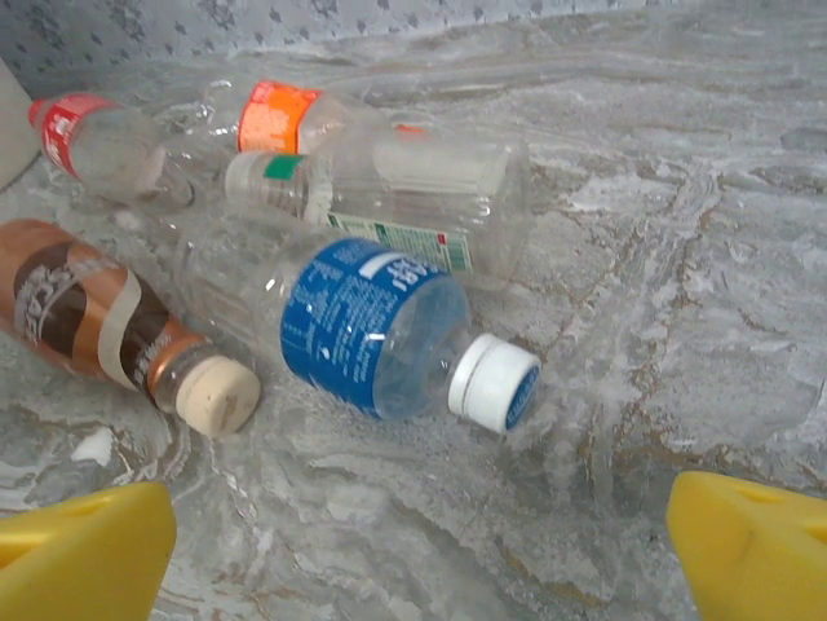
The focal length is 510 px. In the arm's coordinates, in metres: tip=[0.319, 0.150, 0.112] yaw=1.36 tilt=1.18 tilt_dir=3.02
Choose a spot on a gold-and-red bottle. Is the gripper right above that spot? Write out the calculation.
Gold-and-red bottle: at (75, 304)
Going straight down, the gripper lands at: (480, 610)
Error right in the picture ~ -0.154 m
Error up in the picture ~ 0.108 m
Picture right, in the arm's axes = (cos(yaw), sin(yaw)) = (cos(1.36), sin(1.36)) = (0.209, 0.978)
Picture up, in the arm's axes = (-sin(yaw), cos(yaw)) = (-0.978, 0.209)
Move = error right * picture right + error up * picture up = -0.154 * (0.209, 0.978) + 0.108 * (-0.978, 0.209) = (-0.138, -0.128) m
Goal = tip + move = (0.319, 0.150) + (-0.138, -0.128) = (0.181, 0.022) m
Length of the move = sqrt((-0.138)**2 + (-0.128)**2) = 0.188 m
Lined up (within 0.02 m)? 0.188 >= 0.02, so no
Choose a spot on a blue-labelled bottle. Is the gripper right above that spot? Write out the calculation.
Blue-labelled bottle: at (366, 320)
Going straight down, the gripper lands at: (480, 610)
Error right in the picture ~ -0.025 m
Error up in the picture ~ 0.077 m
Picture right, in the arm's axes = (cos(yaw), sin(yaw)) = (cos(1.36), sin(1.36)) = (0.209, 0.978)
Picture up, in the arm's axes = (-sin(yaw), cos(yaw)) = (-0.978, 0.209)
Move = error right * picture right + error up * picture up = -0.025 * (0.209, 0.978) + 0.077 * (-0.978, 0.209) = (-0.081, -0.008) m
Goal = tip + move = (0.319, 0.150) + (-0.081, -0.008) = (0.238, 0.142) m
Length of the move = sqrt((-0.081)**2 + (-0.008)**2) = 0.081 m
Lined up (within 0.02 m)? 0.081 >= 0.02, so no
